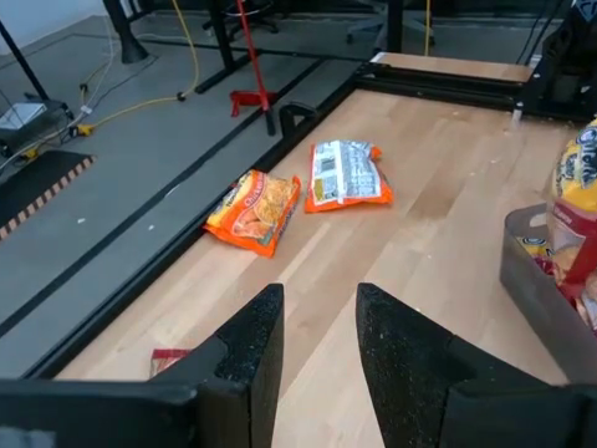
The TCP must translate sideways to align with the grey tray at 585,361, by 24 cm to the right.
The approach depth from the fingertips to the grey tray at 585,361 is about 18 cm.
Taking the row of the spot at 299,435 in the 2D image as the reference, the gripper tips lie above it.
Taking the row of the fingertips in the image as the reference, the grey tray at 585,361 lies below it.
